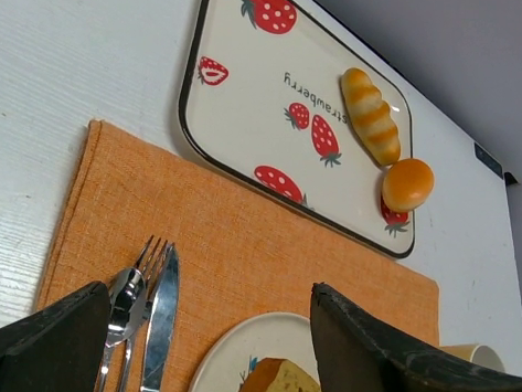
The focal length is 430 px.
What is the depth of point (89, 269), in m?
0.299
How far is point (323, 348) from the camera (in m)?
0.127
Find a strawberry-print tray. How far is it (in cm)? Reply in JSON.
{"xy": [262, 106], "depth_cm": 45.8}
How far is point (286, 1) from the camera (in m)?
0.515
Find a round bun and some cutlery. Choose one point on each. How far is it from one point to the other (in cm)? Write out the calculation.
Round bun: at (409, 181), depth ≈ 52.7 cm
Cutlery: at (163, 308), depth ≈ 33.0 cm
Offset across the image ≈ 30.0 cm
Depth offset = 52.7 − 33.0 = 19.7 cm
Distance = √(offset across the image² + depth offset²) = √(30.0² + 19.7²) = 35.9 cm
